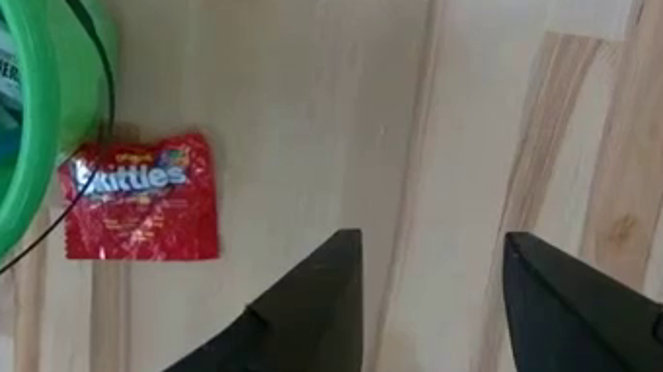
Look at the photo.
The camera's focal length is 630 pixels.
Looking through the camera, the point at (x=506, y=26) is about 308mm away.
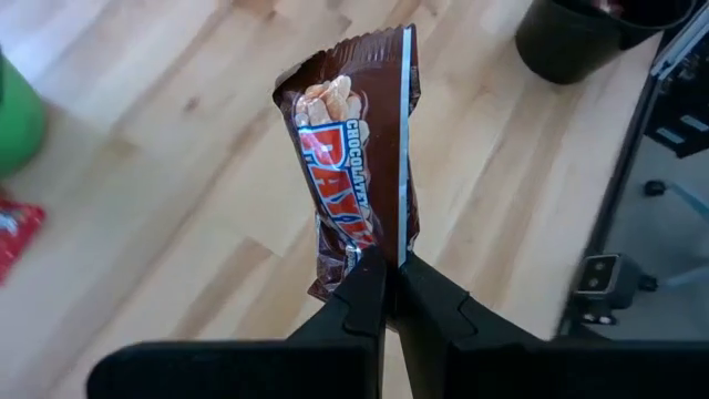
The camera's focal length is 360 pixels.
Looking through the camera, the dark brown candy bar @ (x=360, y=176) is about 97mm away.
